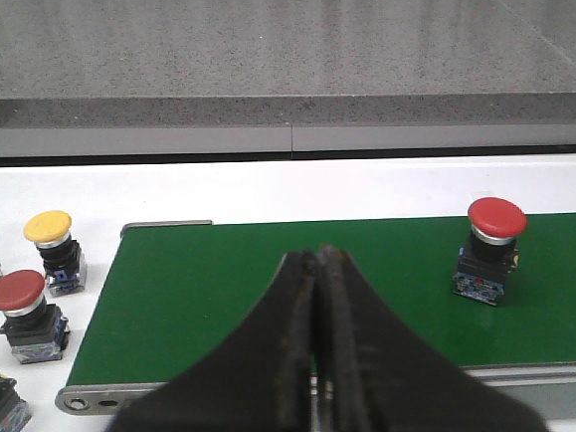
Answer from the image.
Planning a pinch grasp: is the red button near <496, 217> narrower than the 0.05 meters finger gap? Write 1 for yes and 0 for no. 1
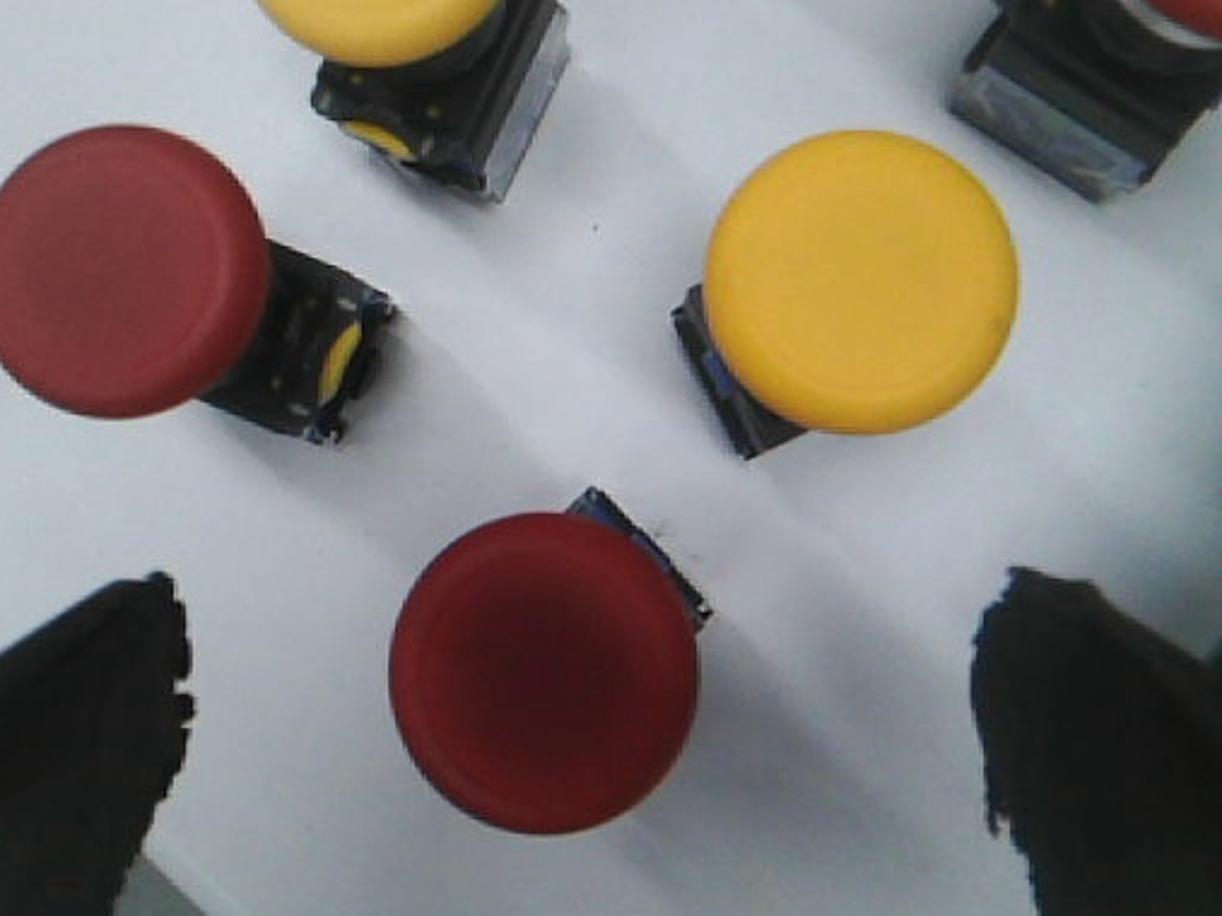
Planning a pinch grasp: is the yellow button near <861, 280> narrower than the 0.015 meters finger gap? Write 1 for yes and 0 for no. 0
